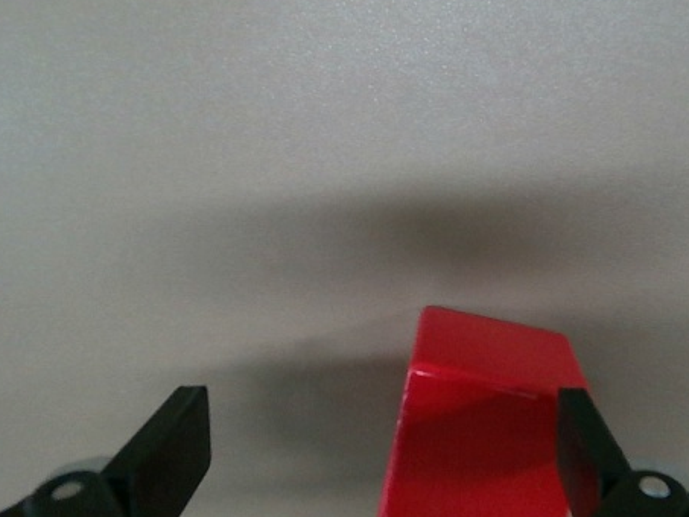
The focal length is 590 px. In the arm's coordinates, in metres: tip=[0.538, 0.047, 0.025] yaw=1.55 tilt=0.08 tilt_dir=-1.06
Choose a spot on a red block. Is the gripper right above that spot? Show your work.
Red block: pixel (472, 472)
Going straight down, the gripper lands at: (397, 350)
Offset right in the image ≈ 0.024 m
Offset up in the image ≈ -0.013 m
Image right, in the arm's axes = (cos(yaw), sin(yaw)) = (cos(1.55), sin(1.55)) = (0.021, 1.000)
Image up, in the arm's axes = (-sin(yaw), cos(yaw)) = (-1.000, 0.021)
Move = offset right × image right + offset up × image up = 0.024 × (0.021, 1.000) + (-0.013) × (-1.000, 0.021) = (0.014, 0.024) m
Goal = tip + move = (0.538, 0.047) + (0.014, 0.024) = (0.552, 0.071) m
Distance to move = √(0.014² + 0.024²) = 0.028 m
Lined up (within 0.02 m)? 0.028 ≥ 0.02, so no
